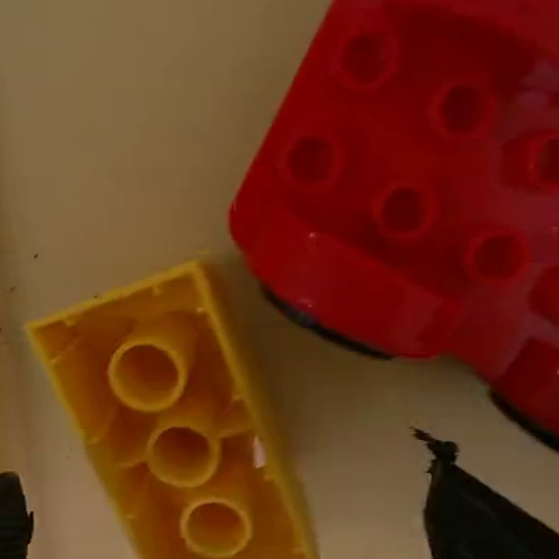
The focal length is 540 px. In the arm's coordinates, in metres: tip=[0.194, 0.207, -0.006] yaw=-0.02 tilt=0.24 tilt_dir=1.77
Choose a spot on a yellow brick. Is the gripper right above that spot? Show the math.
Yellow brick: at (269, 483)
Spot straight below the gripper: (227, 486)
Gap right in the image ~ 0.008 m
Gap up in the image ~ -0.001 m
Image right, in the arm's axes = (cos(yaw), sin(yaw)) = (cos(-0.02), sin(-0.02)) = (1.000, -0.020)
Image up, in the arm's axes = (-sin(yaw), cos(yaw)) = (0.020, 1.000)
Move = gap right * image right + gap up * image up = 0.008 * (1.000, -0.020) + (-0.001) * (0.020, 1.000) = (0.008, -0.001) m
Goal = tip + move = (0.194, 0.207) + (0.008, -0.001) = (0.202, 0.206) m
Distance to move = sqrt(0.008**2 + (-0.001)**2) = 0.008 m
Lined up (within 0.02 m)? 0.008 < 0.02, so yes
